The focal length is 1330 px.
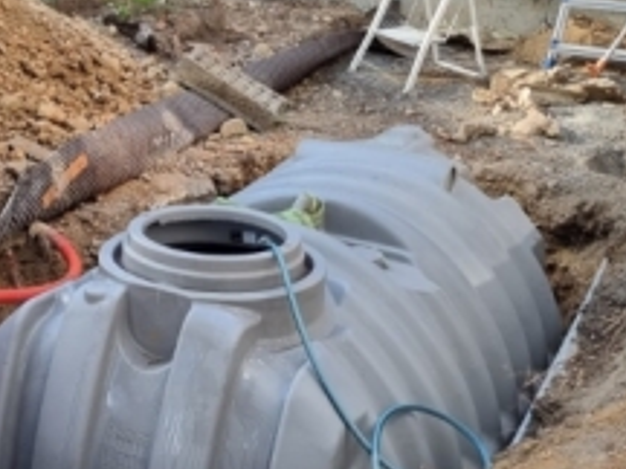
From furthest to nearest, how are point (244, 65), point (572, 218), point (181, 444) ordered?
1. point (244, 65)
2. point (572, 218)
3. point (181, 444)

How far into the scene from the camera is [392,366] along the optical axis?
4075 mm

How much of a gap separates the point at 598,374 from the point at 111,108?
9.79ft

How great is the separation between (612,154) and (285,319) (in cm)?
341

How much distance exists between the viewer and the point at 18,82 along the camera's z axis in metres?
6.51

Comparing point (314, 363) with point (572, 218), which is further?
point (572, 218)

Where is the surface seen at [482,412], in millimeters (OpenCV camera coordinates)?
(540, 583, 4532)

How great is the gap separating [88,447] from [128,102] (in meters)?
3.30

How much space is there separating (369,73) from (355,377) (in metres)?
4.87

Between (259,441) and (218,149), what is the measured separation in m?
3.24

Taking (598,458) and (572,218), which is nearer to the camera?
(598,458)

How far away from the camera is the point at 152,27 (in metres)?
8.17

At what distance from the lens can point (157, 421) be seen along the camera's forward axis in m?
3.72

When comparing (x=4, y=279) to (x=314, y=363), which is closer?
(x=314, y=363)

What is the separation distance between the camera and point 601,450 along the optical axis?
3858mm

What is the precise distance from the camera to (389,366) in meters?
4.06

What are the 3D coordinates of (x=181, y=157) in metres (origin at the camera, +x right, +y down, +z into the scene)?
(-0.65, -0.38, 6.58)

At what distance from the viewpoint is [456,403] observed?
4362 mm

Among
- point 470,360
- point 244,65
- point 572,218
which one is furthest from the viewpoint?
point 244,65

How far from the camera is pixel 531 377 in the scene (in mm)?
5055

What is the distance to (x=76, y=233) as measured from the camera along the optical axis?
5.53 metres

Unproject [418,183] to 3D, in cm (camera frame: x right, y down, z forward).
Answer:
(39, -19, 517)

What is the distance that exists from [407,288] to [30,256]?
1.64 metres
